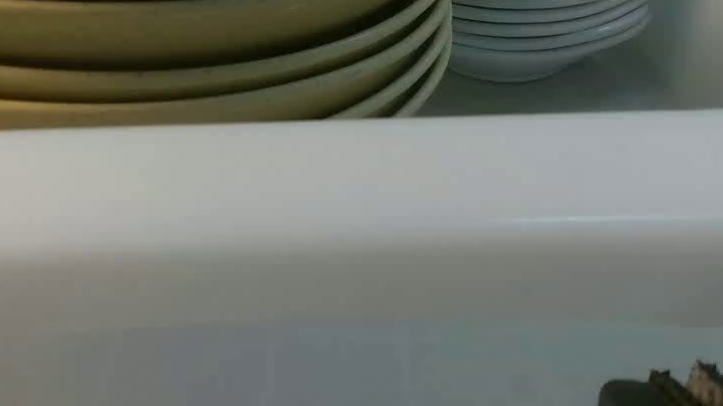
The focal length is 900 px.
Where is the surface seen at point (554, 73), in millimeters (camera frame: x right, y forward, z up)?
(91, 432, 62)

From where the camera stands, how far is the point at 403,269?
0.121m

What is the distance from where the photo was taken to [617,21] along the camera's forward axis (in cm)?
39.7

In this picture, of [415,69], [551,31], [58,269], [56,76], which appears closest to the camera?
[58,269]

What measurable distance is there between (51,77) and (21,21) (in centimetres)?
1.3

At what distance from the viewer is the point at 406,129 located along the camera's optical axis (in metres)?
0.136

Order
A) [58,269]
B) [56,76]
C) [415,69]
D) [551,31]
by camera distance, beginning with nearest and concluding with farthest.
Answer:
1. [58,269]
2. [56,76]
3. [415,69]
4. [551,31]

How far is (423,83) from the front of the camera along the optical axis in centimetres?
26.0

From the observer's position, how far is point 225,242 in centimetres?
11.9

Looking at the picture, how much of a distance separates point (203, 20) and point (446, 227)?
0.095m

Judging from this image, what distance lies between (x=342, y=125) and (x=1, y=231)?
5.1 cm

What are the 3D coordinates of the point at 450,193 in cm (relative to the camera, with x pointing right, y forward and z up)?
(1.2, 12.4, 0.1)

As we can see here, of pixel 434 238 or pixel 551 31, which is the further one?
pixel 551 31

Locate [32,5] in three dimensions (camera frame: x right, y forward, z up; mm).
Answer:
(-66, 180, 40)

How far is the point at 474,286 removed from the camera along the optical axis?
0.124 meters

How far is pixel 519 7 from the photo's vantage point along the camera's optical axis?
377mm

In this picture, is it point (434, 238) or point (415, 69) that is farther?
point (415, 69)

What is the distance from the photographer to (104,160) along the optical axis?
0.427 feet

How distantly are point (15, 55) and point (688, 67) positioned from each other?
0.999ft

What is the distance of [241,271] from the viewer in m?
0.119

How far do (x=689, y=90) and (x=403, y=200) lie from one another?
0.313 meters

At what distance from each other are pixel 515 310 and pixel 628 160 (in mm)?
27

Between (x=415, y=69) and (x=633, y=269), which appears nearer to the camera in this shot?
(x=633, y=269)
